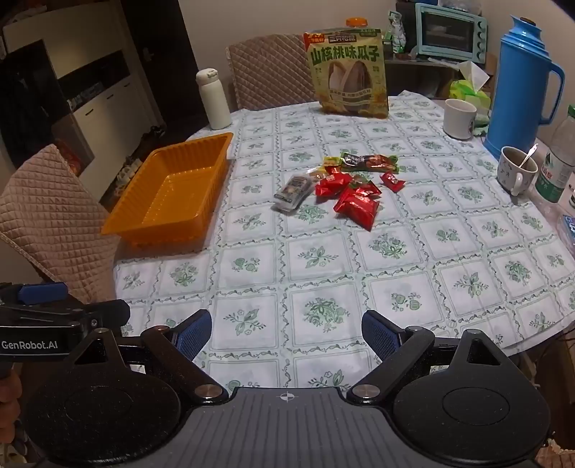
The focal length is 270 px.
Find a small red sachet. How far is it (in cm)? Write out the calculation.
Location: (392, 182)
Opposite edges: (382, 174), (402, 188)
Apparent size = √((402 - 382)² + (188 - 174)²) = 24 px
Physical size ≈ 4.1 cm
Distance from the camera = focal length × physical size / apparent size = 270 × 4.1 / 24 = 46.1 cm
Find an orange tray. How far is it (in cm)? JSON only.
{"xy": [168, 203], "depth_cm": 51.2}
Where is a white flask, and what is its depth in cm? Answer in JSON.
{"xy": [212, 95], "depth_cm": 63.7}
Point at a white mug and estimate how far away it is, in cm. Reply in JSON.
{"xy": [460, 112], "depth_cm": 46.5}
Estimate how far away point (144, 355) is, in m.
0.080
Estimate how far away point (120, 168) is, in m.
2.199
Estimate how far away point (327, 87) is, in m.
0.601
